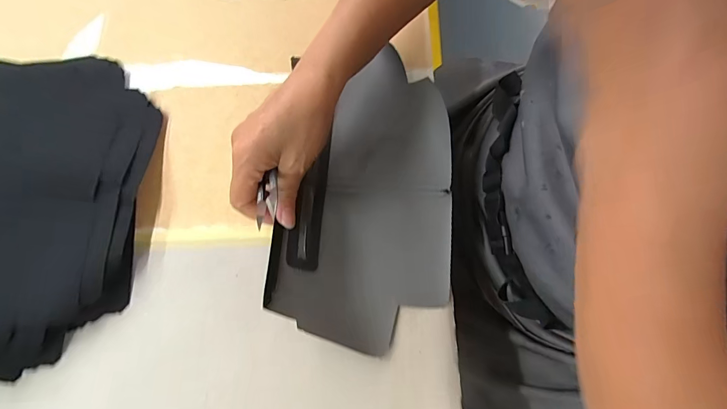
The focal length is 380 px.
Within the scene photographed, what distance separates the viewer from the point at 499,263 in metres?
0.379

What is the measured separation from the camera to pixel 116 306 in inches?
13.58

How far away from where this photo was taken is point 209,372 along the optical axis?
32.1 cm

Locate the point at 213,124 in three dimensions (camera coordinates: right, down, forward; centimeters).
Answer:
(-15.3, -8.1, 39.3)

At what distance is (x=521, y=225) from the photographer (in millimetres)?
325

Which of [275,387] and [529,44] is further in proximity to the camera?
[529,44]

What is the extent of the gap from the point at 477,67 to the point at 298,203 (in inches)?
13.64

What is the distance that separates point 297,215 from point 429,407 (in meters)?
0.195

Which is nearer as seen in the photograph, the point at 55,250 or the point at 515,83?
the point at 55,250

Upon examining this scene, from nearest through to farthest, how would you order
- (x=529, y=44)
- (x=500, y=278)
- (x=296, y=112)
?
1. (x=296, y=112)
2. (x=500, y=278)
3. (x=529, y=44)

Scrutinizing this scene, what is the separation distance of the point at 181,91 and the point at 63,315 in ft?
0.770

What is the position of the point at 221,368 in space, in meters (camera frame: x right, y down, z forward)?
(-0.118, 0.137, 0.321)

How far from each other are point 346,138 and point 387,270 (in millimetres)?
140

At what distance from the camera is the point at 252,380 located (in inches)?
12.59

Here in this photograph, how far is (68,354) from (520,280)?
0.414 metres

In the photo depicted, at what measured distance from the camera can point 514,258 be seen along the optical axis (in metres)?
0.358

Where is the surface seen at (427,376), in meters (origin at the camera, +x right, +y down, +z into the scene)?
(0.054, 0.145, 0.326)

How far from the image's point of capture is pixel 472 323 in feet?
1.512

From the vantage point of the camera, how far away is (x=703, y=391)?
17.7 centimetres

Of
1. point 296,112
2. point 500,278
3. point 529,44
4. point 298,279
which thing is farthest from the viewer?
point 529,44

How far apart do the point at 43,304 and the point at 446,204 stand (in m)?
0.359

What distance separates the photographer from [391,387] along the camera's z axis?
1.057 feet

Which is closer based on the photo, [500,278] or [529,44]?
[500,278]
